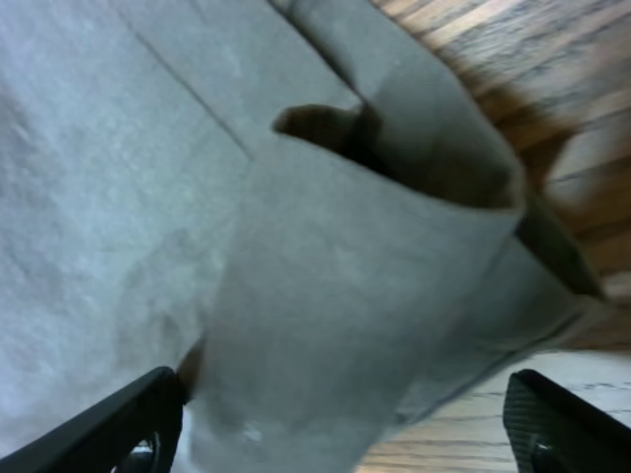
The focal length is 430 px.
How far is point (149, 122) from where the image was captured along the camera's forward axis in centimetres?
13.2

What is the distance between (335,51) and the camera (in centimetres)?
10.1

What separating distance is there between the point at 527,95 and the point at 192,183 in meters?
0.09

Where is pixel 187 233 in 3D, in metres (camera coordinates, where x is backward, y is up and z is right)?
(-0.138, 0.001, -0.040)

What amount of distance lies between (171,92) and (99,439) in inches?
3.65

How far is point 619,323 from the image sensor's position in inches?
3.53

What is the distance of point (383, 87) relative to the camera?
0.10m

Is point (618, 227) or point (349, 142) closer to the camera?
point (618, 227)

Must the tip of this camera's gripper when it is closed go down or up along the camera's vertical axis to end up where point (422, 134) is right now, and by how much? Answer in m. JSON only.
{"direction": "up", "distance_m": 0.058}

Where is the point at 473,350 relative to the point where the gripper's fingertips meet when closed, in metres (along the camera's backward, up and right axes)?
(-0.007, 0.007, 0.033)

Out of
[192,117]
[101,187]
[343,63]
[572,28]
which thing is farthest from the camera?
[101,187]

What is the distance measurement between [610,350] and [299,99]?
0.09m

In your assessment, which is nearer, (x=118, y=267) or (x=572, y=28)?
(x=572, y=28)

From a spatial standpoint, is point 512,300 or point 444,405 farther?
point 444,405

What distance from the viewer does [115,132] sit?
0.14m

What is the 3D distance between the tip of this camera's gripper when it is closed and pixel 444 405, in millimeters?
38

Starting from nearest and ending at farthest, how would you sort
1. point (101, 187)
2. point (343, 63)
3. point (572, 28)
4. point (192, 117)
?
point (572, 28), point (343, 63), point (192, 117), point (101, 187)

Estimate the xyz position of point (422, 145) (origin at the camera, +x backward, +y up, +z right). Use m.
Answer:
(-0.098, 0.021, 0.025)

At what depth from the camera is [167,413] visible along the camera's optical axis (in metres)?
0.09

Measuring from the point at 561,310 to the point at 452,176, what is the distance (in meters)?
0.04

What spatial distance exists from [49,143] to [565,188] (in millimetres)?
165

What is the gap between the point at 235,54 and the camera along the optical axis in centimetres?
11.1

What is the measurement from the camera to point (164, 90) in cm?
12.5

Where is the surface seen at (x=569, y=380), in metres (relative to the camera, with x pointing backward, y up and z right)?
(-0.100, -0.035, 0.062)

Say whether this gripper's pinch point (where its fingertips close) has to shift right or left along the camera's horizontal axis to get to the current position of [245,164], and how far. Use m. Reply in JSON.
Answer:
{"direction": "left", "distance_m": 0.025}

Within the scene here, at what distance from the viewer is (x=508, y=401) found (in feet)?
0.30

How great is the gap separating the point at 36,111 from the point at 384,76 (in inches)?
5.00
